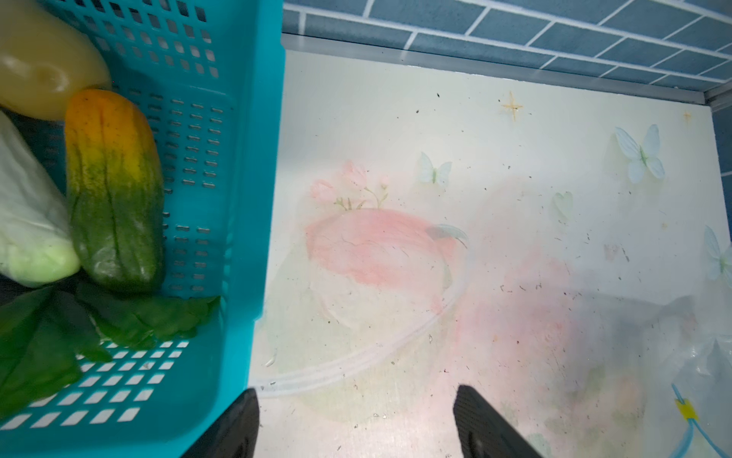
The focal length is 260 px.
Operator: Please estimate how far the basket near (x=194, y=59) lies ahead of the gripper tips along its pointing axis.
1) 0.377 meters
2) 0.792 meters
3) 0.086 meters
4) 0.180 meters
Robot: 4
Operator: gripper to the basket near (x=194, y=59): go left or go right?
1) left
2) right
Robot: 1
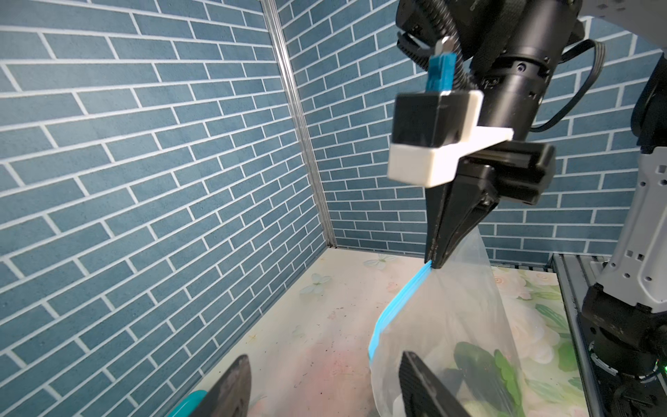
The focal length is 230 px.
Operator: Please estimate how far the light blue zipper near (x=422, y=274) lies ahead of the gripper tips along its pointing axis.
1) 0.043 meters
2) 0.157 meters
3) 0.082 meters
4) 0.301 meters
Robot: 3
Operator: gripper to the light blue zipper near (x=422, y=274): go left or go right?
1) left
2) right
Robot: 2
